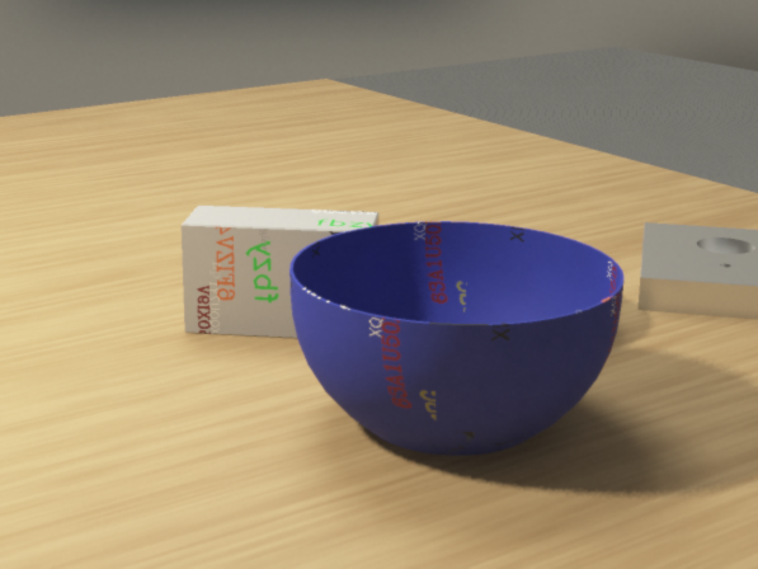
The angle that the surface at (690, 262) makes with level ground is 0 degrees.
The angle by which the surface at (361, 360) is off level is 82 degrees.
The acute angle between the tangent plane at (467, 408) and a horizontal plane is 69 degrees.
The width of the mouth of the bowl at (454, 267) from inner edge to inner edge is 14.6 cm.
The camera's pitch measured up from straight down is 71 degrees.
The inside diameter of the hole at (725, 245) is 3.4 cm.
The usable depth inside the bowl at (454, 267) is 7.1 cm.
